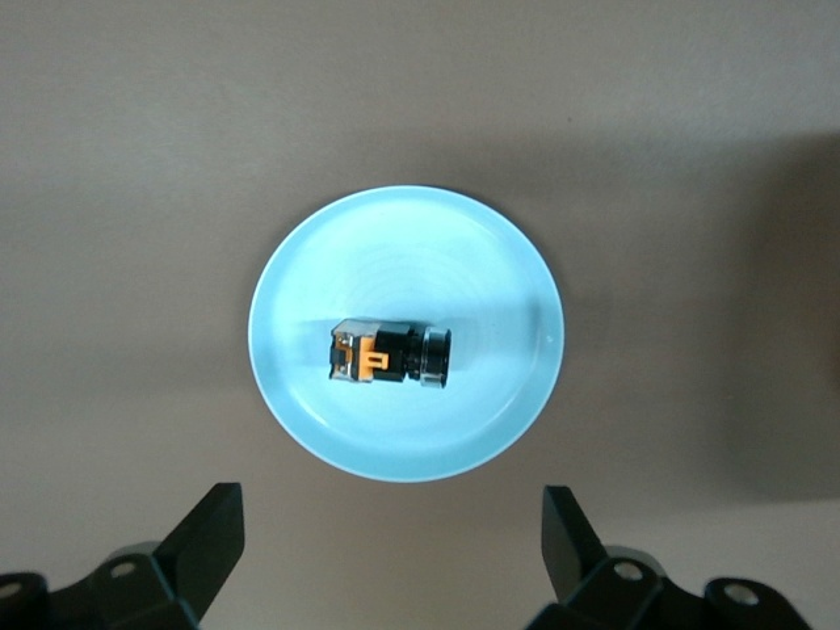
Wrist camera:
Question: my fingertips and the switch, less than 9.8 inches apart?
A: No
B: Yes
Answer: B

